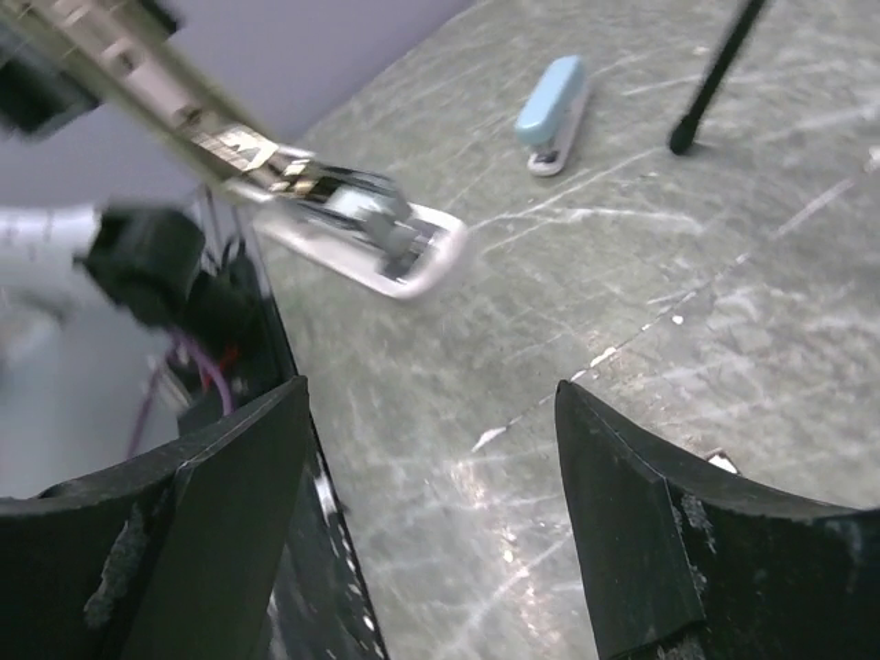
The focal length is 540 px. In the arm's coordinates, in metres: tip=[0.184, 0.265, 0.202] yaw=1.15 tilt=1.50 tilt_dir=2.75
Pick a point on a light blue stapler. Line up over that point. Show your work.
Light blue stapler: at (552, 113)
Where the gripper would land: (603, 548)
Offset right in the image ≈ 0.022 m (measured parallel to the ground, though from here the point appears left of the landing spot)
Offset up in the image ≈ 0.305 m
Image right, in the arm's axes = (cos(yaw), sin(yaw)) = (cos(1.15), sin(1.15)) = (0.408, 0.913)
Image up, in the arm's axes = (-sin(yaw), cos(yaw)) = (-0.913, 0.408)
Move = offset right × image right + offset up × image up = 0.022 × (0.408, 0.913) + 0.305 × (-0.913, 0.408) = (-0.269, 0.145) m
New position = tip + move = (0.184, 0.265) + (-0.269, 0.145) = (-0.085, 0.410) m
Distance to move = √((-0.269)² + 0.145²) = 0.306 m
Lined up before the move (within 0.02 m)? 0.306 ≥ 0.02, so no
